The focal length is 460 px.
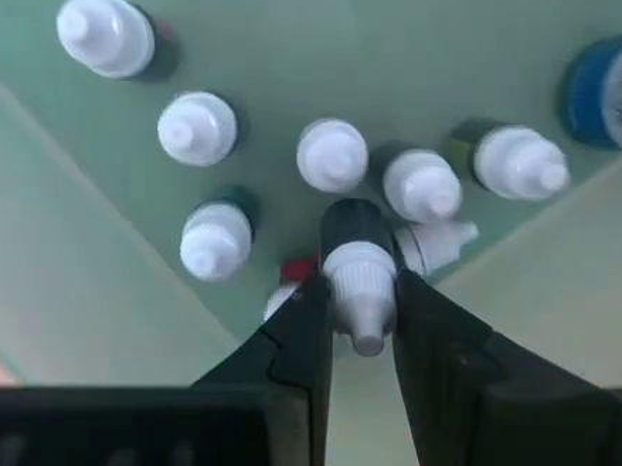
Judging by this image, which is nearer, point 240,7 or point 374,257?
point 374,257

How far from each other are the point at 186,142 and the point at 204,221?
21 mm

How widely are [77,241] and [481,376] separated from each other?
13.9 centimetres

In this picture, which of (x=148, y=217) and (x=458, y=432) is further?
(x=148, y=217)

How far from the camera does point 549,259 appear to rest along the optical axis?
0.16m

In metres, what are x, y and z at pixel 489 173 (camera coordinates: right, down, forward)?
(0.047, -0.016, 0.120)

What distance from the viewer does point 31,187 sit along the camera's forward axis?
0.15 metres

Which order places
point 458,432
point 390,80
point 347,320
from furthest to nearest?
point 390,80
point 347,320
point 458,432

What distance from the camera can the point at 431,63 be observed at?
5.53 inches

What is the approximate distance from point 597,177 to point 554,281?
0.04 meters

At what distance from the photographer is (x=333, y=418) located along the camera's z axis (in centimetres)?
17.7

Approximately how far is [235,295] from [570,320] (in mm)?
124

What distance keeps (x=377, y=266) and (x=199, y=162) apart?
5.2cm

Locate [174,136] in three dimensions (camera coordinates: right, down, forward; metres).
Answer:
(-0.033, -0.024, 0.111)

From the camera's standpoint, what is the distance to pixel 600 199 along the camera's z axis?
6.14 inches

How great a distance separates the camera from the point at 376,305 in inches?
3.64

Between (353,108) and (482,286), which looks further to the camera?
(482,286)

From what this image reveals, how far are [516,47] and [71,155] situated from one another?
0.14 m

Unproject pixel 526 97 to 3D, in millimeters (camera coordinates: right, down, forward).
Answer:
(69, -43, 144)

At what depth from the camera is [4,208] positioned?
150 mm

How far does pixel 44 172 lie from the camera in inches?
5.79

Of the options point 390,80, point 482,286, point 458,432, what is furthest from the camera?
point 482,286

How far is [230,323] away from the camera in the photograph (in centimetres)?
16.4
